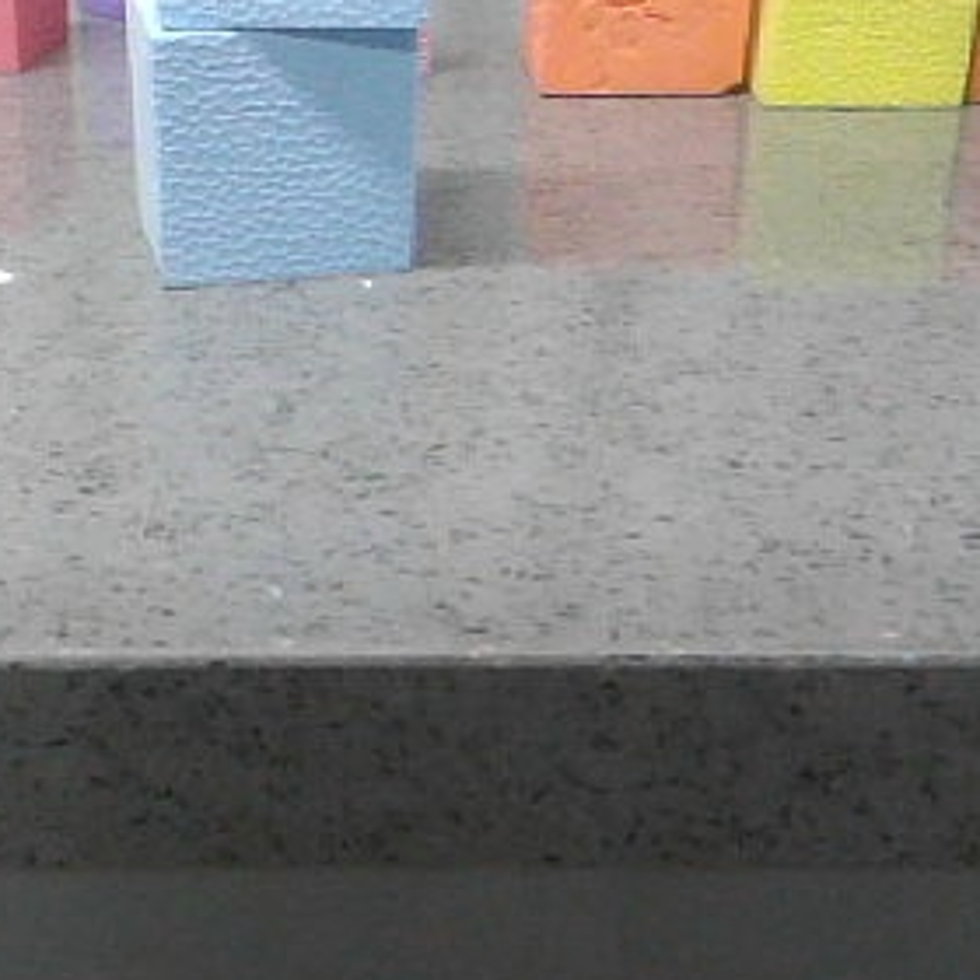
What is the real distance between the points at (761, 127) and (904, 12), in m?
0.053
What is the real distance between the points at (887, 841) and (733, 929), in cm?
4.2
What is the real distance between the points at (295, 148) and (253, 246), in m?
0.024
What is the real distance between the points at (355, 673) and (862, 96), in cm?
34.6
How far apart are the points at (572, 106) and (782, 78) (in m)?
0.064
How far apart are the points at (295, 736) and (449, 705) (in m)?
0.024
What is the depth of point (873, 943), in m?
0.299
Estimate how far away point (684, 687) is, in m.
0.256
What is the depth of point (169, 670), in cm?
25.6
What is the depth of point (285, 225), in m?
0.392
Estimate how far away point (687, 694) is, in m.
0.257
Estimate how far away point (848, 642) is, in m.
0.257
